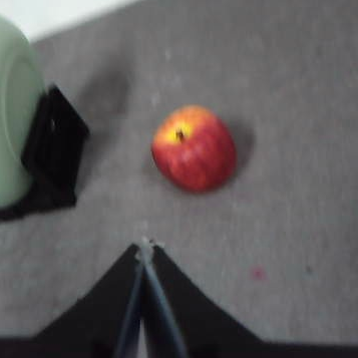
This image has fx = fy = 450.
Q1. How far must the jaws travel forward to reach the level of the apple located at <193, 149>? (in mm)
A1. Roughly 240 mm

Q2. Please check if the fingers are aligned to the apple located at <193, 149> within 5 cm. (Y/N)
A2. N

